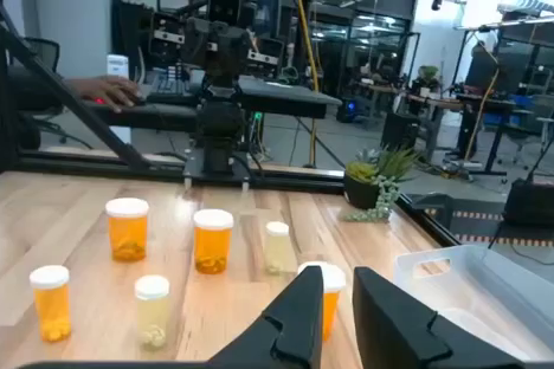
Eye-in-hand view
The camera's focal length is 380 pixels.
How far is the round white cap at (122,207) laterally from where the fingertips are? (Unit: inches) No need to be exact.
left by 9
How far is the small medicine bottle at (150,285) laterally from where the fingertips are? (Unit: inches) No need to be exact.
left by 5
Compute the distance along the gripper's forward axis from the finger tips to the round white cap at (122,207). (Unit: inches) No need to be exact. Number only.
12
If the end effector travels 3.3 inches straight along where it's pointed, does it stop short of the small medicine bottle at (150,285)? Return a boolean.
true
